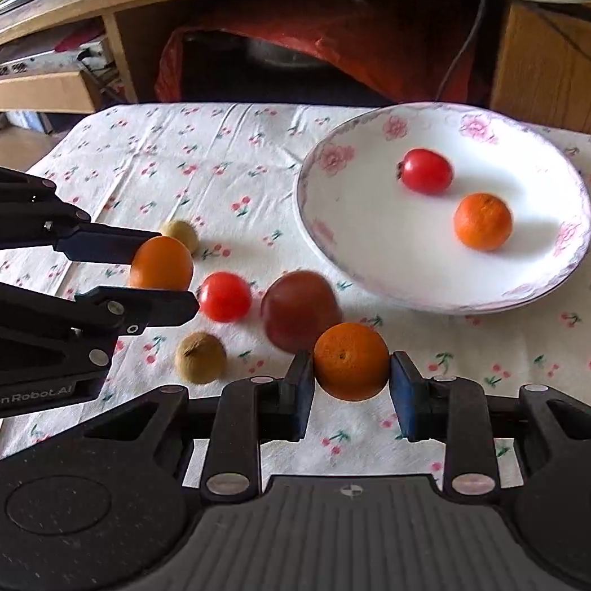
Determine the physical width of the red tomato-like fruit at (425, 171). No need to be exact.
0.03 m
For this image, determine the depth of the floral plate at (384, 235). No need to be exact.
0.25 m
